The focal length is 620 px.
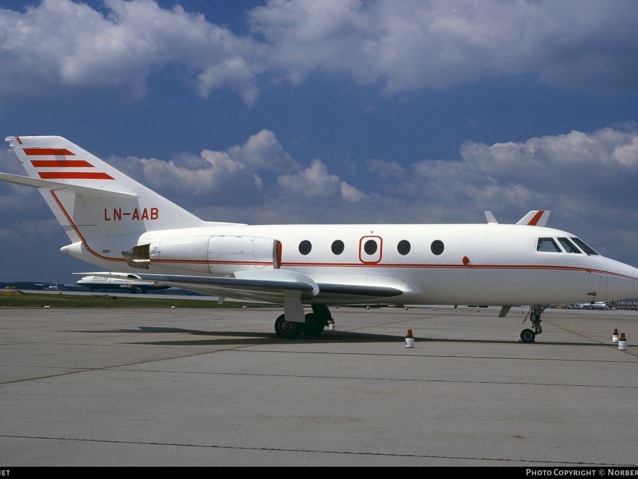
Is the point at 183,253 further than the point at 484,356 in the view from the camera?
Yes

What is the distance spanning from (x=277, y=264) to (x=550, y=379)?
9.06m

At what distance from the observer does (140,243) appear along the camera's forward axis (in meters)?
18.5

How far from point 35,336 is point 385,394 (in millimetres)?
11303

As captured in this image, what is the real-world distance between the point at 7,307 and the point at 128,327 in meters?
19.9

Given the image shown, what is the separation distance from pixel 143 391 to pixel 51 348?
594 centimetres

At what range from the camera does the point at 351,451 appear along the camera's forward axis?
5.11 meters

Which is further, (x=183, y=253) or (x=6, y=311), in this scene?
(x=6, y=311)

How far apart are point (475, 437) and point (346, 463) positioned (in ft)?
4.95

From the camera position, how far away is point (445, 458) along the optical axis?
16.2 ft

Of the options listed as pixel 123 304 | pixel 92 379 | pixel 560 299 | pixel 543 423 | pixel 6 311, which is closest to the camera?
pixel 543 423

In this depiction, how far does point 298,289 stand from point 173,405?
8.60 metres

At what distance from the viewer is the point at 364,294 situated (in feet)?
53.6

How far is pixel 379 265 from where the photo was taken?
16.8 meters

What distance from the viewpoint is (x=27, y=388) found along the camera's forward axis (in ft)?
25.5

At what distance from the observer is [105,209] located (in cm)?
1848

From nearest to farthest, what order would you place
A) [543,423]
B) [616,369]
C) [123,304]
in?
[543,423]
[616,369]
[123,304]

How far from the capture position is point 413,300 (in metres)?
17.1

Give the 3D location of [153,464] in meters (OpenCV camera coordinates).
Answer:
(-1.25, 1.70, 4.63)

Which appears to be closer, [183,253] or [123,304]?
[183,253]

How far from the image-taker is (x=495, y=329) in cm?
2468

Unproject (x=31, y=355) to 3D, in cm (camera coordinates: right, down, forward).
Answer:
(-532, 214, 1131)

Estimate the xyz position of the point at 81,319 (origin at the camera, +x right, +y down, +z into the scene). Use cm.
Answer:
(-977, 330, 2517)
